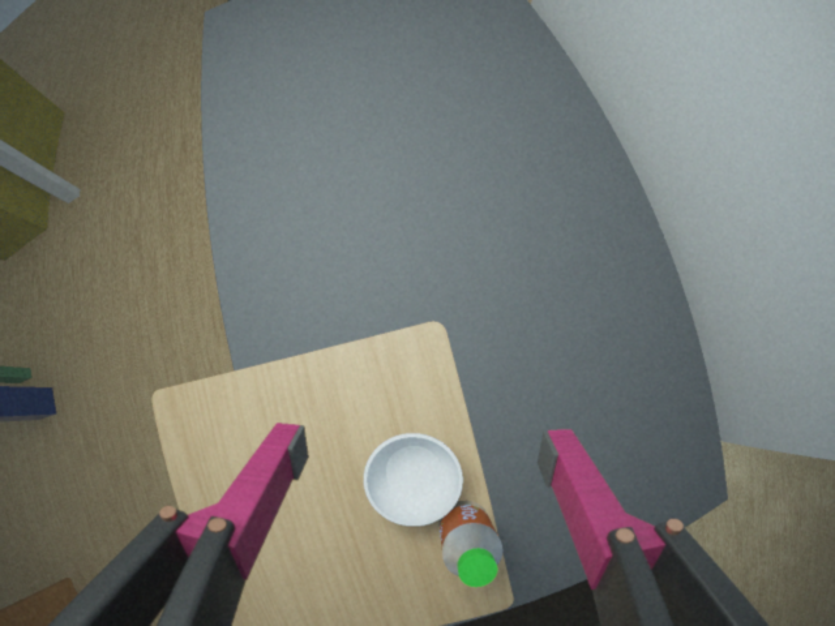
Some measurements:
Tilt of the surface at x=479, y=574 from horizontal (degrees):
0
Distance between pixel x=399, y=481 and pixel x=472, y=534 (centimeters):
10.2
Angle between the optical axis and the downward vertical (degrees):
9
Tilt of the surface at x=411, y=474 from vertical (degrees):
90
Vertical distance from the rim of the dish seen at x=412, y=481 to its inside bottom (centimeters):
3.3
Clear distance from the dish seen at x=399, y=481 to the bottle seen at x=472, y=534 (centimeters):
0.6
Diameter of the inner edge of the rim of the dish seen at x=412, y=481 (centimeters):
8.3
